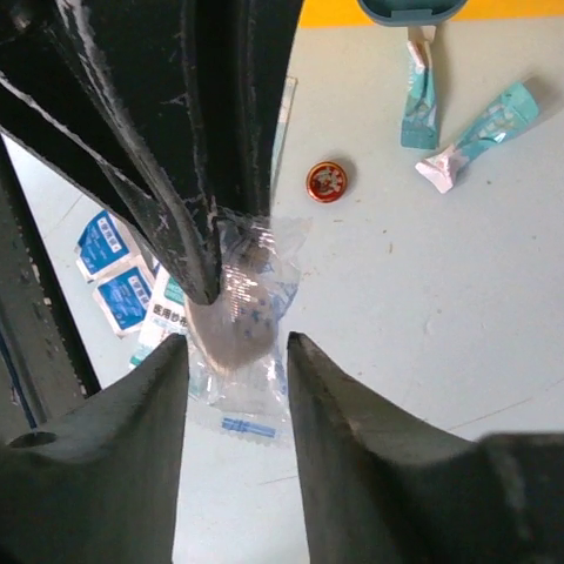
How much farther forward along the gripper's axis is the blue packet at (510, 114) than the fingertips in mm? No need to be exact.
~172 millimeters.
Relative to my gripper, is the blue packet at (510, 114) on the left or the right?
Right.
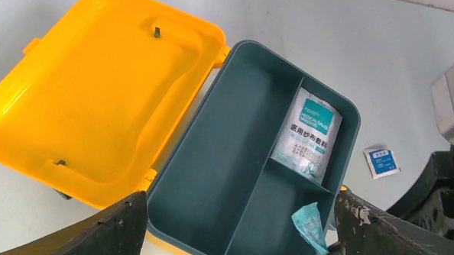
How much farther forward along the gripper's axis is the dark teal tray at (225, 195) than the fingertips in mm? No need to be exact.
~88 millimeters.
Relative to my gripper, is the dark teal tray at (225, 195) on the left or the right?
Left.
